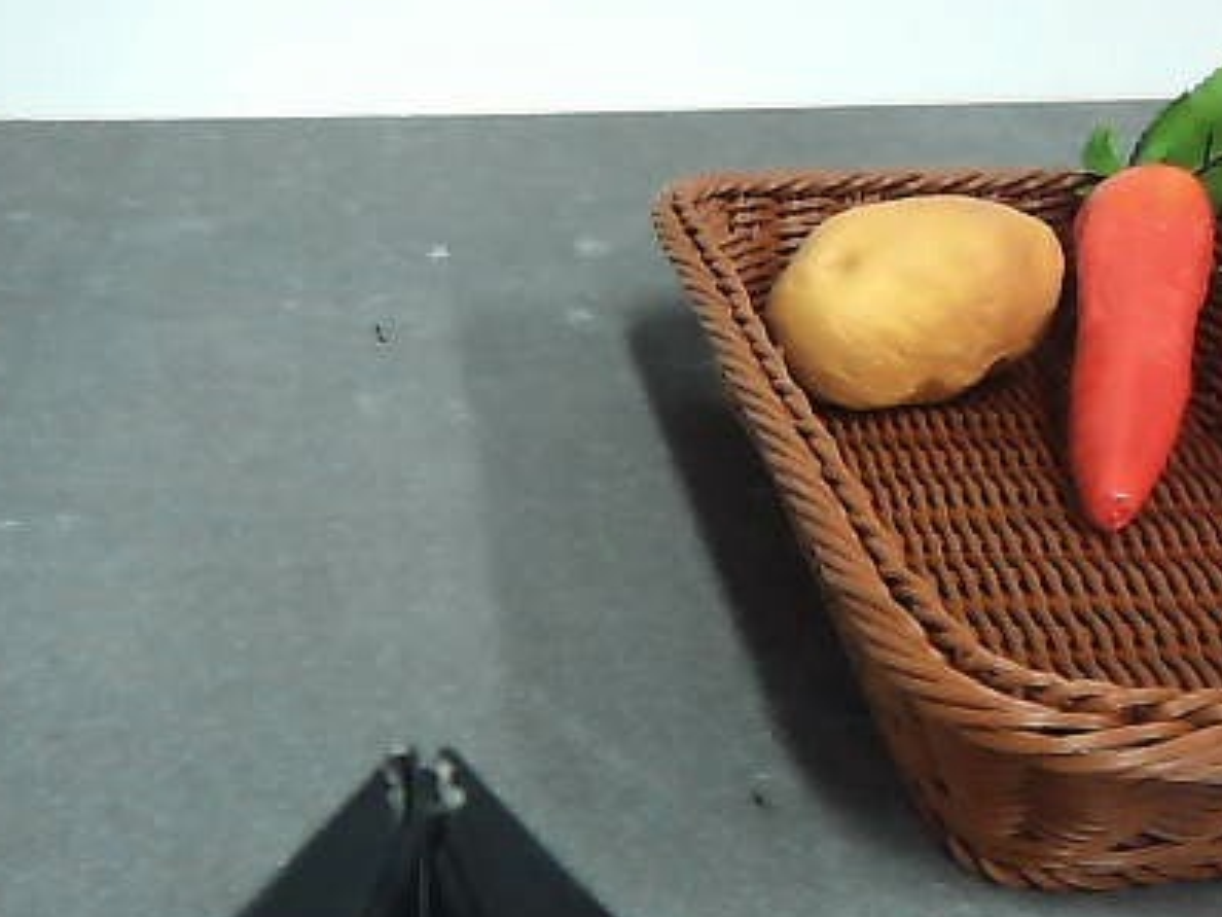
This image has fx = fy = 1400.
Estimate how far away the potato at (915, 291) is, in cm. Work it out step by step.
Physical size ≈ 6.2 cm
Edges: (901, 199), (932, 400)
Apparent size = √((932 - 901)² + (400 - 199)²) = 203 px
Depth = focal length × physical size / apparent size = 1400 × 6.2 / 203 = 42.8 cm
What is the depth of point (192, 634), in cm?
35.5
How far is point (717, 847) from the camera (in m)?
0.29
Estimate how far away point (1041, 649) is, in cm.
33.6
